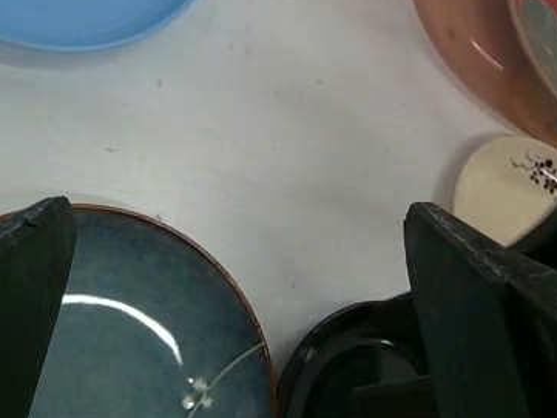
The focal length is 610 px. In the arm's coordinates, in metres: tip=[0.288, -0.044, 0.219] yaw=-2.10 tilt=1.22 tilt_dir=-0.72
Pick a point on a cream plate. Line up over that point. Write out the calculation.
Cream plate: pixel (517, 187)
Going straight down, the gripper lands at: (87, 273)
Offset right in the image ≈ 0.320 m
Offset up in the image ≈ 0.077 m
Image right, in the arm's axes = (cos(yaw), sin(yaw)) = (cos(-2.10), sin(-2.10)) = (-0.505, -0.863)
Image up, in the arm's axes = (-sin(yaw), cos(yaw)) = (0.863, -0.505)
Move = offset right × image right + offset up × image up = 0.320 × (-0.505, -0.863) + 0.077 × (0.863, -0.505) = (-0.095, -0.315) m
Goal = tip + move = (0.288, -0.044) + (-0.095, -0.315) = (0.193, -0.359) m
Distance to move = √((-0.095)² + (-0.315)²) = 0.329 m
Lined up already (within 0.02 m)? 0.329 ≥ 0.02, so no
